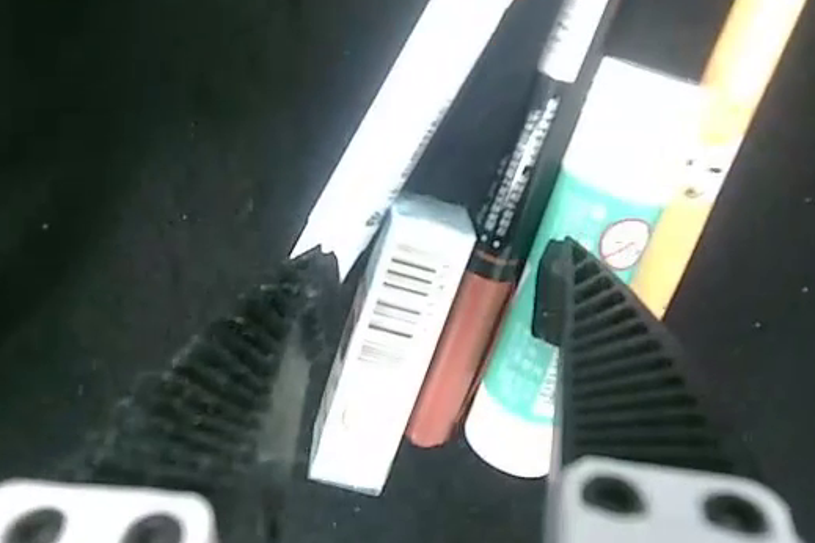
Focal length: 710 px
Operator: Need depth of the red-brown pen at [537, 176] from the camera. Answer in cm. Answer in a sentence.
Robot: The red-brown pen at [537, 176] is at a depth of 13.7 centimetres.
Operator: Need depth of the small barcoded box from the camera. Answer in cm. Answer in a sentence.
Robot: The small barcoded box is at a depth of 13.7 centimetres.
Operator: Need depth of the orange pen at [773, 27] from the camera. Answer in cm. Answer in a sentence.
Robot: The orange pen at [773, 27] is at a depth of 12.8 centimetres.
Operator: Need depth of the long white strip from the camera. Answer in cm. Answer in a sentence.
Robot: The long white strip is at a depth of 12.8 centimetres.
